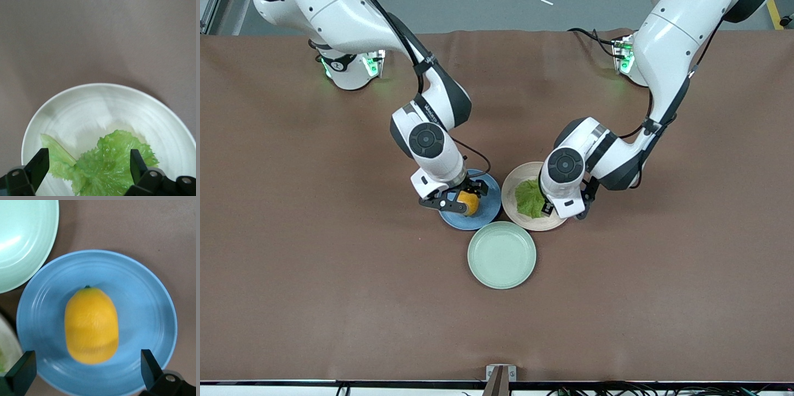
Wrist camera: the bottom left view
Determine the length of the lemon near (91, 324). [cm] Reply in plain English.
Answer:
The span of the lemon near (91, 324) along its longest direction is 8.1 cm.
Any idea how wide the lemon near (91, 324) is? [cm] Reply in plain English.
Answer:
For the lemon near (91, 324), the width is 5.6 cm.
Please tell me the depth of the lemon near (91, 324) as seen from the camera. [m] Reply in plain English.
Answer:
The camera is separated from the lemon near (91, 324) by 0.176 m.
